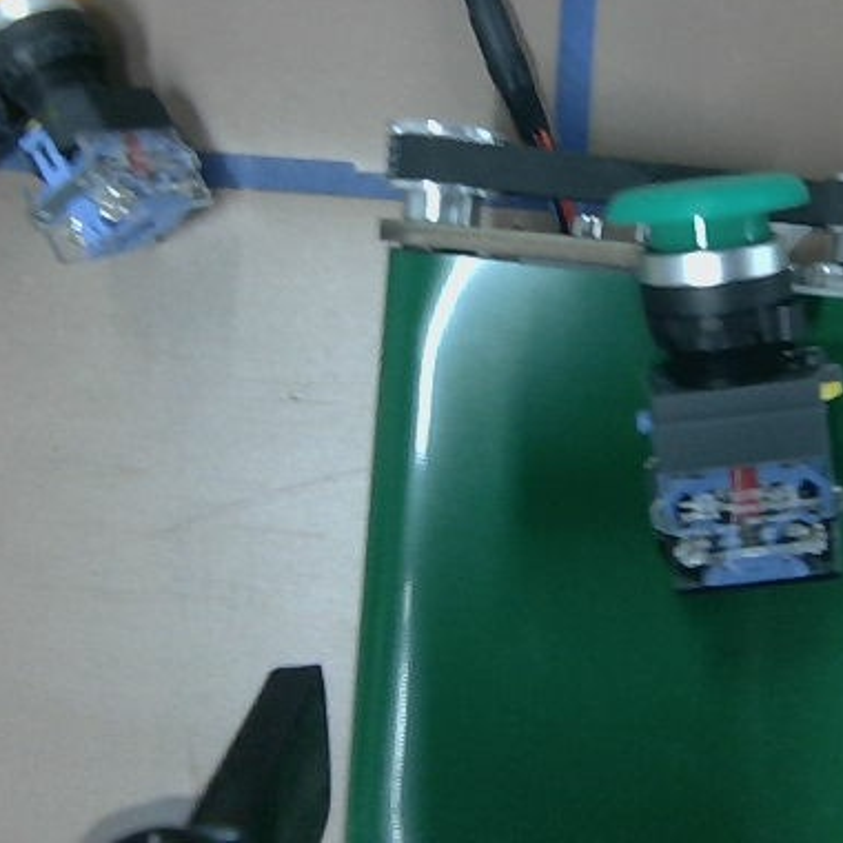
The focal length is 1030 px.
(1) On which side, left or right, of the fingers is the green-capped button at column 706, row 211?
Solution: Should be right.
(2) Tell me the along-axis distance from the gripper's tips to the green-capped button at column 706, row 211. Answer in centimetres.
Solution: 4.9 cm ahead.
